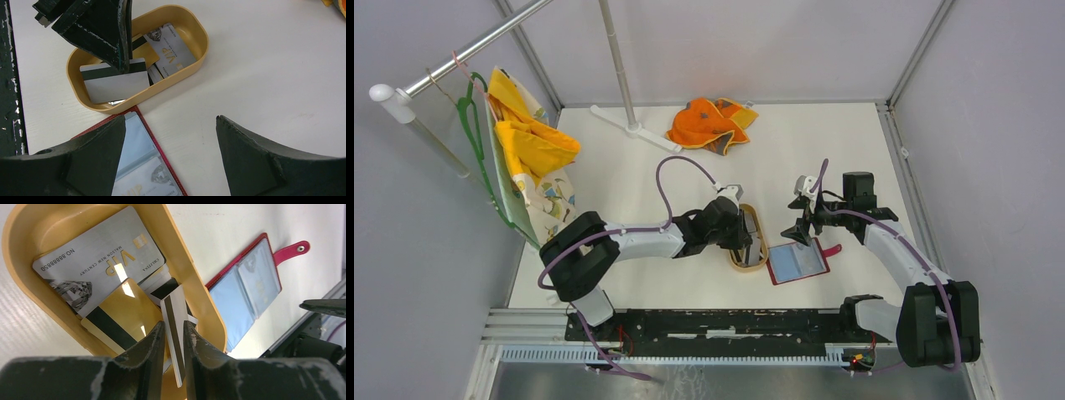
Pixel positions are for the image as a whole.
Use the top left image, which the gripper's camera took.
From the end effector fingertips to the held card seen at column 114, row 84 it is 126 millimetres.
